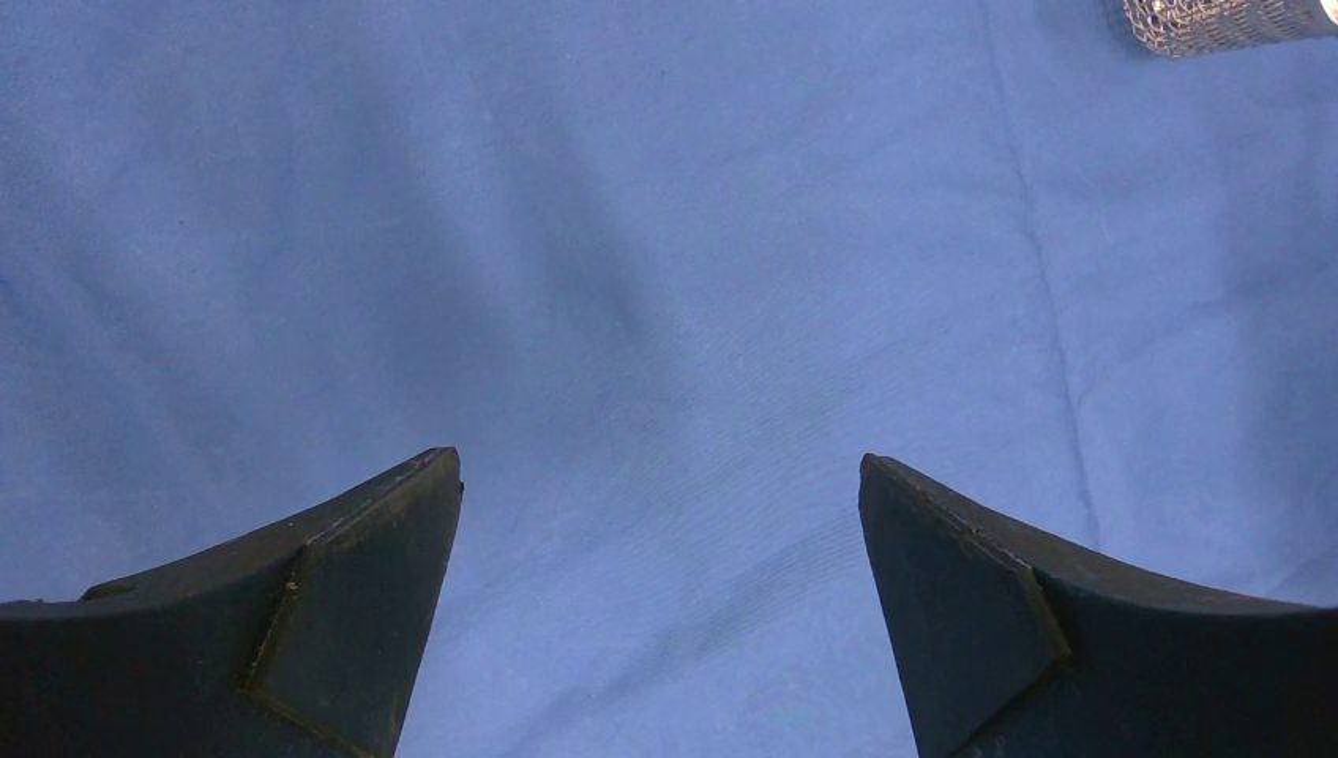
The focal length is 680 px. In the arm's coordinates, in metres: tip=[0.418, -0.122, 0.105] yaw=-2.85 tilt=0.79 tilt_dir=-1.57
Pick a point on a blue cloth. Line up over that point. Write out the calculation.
Blue cloth: pixel (680, 248)
Where the gripper would land: (592, 406)
Offset right in the picture: about 0.030 m
Offset up in the picture: about 0.052 m
Picture right, in the arm's axes = (cos(yaw), sin(yaw)) = (cos(-2.85), sin(-2.85)) = (-0.958, -0.287)
Picture up, in the arm's axes = (-sin(yaw), cos(yaw)) = (0.287, -0.958)
Move = offset right * picture right + offset up * picture up = 0.030 * (-0.958, -0.287) + 0.052 * (0.287, -0.958) = (-0.014, -0.058) m
Goal = tip + move = (0.418, -0.122) + (-0.014, -0.058) = (0.404, -0.180) m
Distance to move = sqrt((-0.014)^2 + (-0.058)^2) = 0.060 m
Lined up before moving (within 0.02 m)? 0.060 >= 0.02, so no
